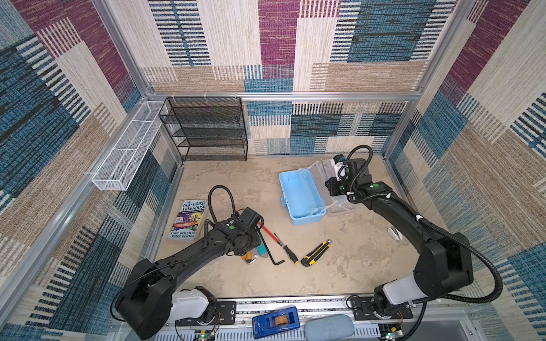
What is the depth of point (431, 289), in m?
0.453
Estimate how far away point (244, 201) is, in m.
1.047
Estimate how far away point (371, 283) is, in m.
0.815
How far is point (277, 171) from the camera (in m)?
1.162
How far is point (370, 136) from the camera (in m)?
1.182
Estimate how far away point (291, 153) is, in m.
1.260
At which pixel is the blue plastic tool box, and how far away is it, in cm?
(303, 203), 105.0 cm
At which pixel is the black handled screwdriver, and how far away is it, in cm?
(293, 257), 85.2 cm
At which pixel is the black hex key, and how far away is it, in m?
(275, 262), 0.856 m
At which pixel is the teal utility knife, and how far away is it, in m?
(262, 251), 0.886 m
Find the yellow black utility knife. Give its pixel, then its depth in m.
(310, 258), 0.856 m
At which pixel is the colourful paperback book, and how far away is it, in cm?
(189, 218), 96.5 cm
